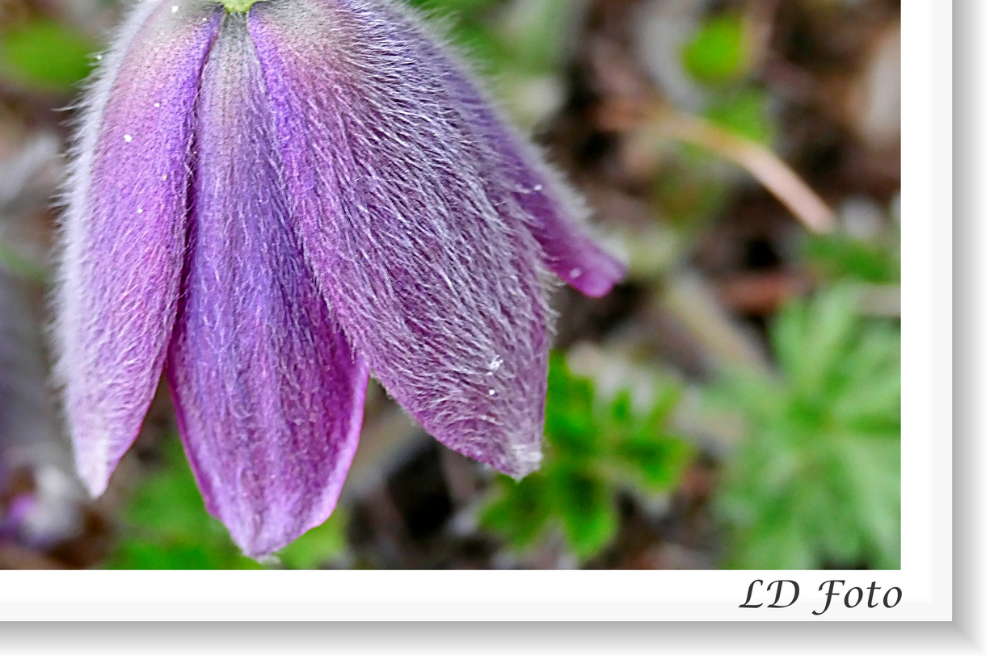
What's the biggest dimension of the hairy purple petal near (255, 326)? Answer in a sentence.
It's about 1.3 in long.
Can you estimate how far the hairy purple petal near (255, 326) is from the dry stick on ground near (727, 150)? Tell me briefly.
Straight line: 3.3 in.
the dry stick on ground near (727, 150), width
Tell me briefly.
Around 0.1 in across.
Is it the hairy purple petal near (255, 326) or the green plant leaf near (818, 444) that's closer to the camera? Answer in a sentence.
Pretty sure it's the hairy purple petal.
